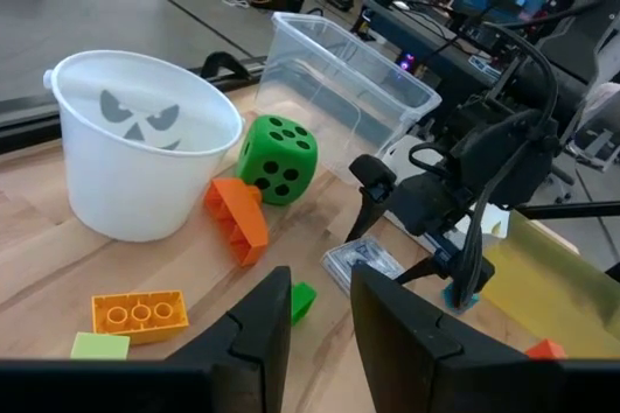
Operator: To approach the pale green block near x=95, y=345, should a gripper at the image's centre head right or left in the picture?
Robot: left
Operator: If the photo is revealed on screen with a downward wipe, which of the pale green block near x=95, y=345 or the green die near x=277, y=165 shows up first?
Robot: the green die
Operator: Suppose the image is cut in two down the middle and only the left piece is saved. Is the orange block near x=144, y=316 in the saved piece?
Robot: yes
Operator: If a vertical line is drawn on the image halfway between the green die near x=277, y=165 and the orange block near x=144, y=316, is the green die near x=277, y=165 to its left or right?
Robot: right
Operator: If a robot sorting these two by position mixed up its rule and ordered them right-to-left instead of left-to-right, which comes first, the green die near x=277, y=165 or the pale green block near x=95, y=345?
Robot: the green die
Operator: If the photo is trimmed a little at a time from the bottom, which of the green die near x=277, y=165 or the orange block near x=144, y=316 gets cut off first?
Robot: the orange block
